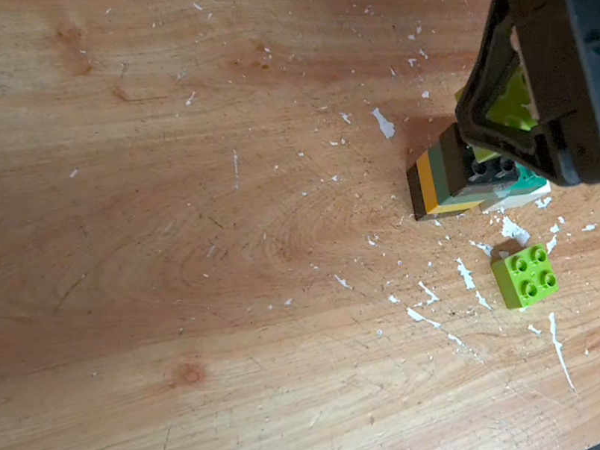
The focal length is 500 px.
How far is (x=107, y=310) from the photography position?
0.283 meters

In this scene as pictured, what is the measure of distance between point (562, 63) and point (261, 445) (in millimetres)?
230

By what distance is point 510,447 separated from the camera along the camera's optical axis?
28.7 cm

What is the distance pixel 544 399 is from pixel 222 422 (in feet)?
0.635

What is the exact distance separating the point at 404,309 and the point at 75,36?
0.220 m

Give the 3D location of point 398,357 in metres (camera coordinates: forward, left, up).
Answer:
(0.292, -0.058, -0.074)

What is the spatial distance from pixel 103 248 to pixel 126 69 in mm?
91

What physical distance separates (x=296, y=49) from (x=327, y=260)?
122 mm

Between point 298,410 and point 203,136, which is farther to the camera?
point 203,136

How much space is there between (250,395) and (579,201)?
9.83 inches

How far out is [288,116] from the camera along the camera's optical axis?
0.314 m

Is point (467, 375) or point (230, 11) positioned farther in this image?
point (230, 11)

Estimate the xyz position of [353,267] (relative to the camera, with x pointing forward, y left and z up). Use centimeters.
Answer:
(30.0, -3.3, -2.3)

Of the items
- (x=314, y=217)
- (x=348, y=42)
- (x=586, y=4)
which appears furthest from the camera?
(x=348, y=42)

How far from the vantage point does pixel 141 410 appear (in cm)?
27.5

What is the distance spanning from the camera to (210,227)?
11.65 inches

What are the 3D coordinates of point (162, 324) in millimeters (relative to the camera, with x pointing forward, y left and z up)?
(284, 64, -47)

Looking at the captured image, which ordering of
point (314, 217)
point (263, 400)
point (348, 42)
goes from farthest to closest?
1. point (348, 42)
2. point (314, 217)
3. point (263, 400)

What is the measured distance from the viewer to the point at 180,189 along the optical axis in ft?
0.979

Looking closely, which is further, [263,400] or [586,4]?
[263,400]

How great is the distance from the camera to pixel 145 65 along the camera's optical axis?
31.0 cm

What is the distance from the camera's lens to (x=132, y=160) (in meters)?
0.299

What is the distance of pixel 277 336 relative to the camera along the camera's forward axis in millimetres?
288
